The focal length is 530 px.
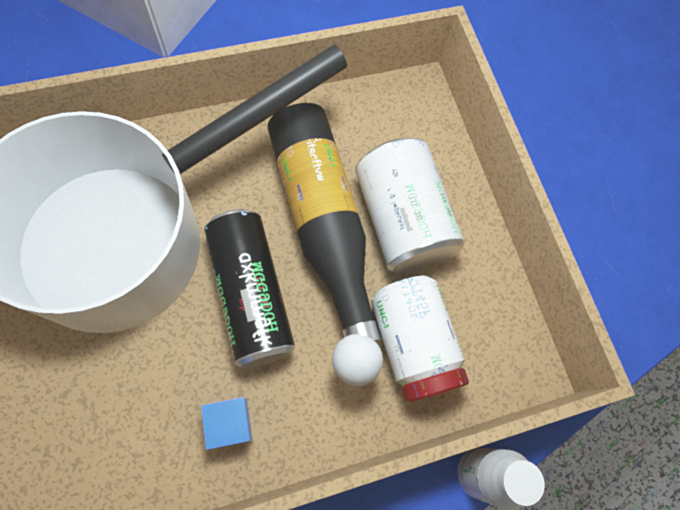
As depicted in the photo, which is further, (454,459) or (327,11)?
(327,11)

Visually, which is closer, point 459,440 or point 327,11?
point 459,440

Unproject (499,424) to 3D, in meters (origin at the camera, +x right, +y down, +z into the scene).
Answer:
(0.126, 0.134, 0.416)

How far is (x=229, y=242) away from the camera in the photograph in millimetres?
455

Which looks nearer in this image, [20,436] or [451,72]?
[20,436]

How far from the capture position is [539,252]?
1.613 feet

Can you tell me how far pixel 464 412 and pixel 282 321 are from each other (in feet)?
0.610

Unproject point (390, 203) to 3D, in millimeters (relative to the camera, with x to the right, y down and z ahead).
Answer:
(45, -46, 466)

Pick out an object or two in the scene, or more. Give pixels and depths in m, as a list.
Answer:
- can (248, 288): 0.443 m
- bottle (500, 478): 0.385 m
- ball (357, 359): 0.407 m
- jar (419, 338): 0.433 m

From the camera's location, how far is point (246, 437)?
423 millimetres

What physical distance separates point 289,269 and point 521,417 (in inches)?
9.49

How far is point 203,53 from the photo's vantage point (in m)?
0.491

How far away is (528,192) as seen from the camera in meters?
0.485

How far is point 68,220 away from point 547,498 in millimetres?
1180

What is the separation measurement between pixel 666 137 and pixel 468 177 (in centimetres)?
24.4

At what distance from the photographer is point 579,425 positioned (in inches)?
19.10

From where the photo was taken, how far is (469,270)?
1.711 feet

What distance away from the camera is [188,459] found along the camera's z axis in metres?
0.445
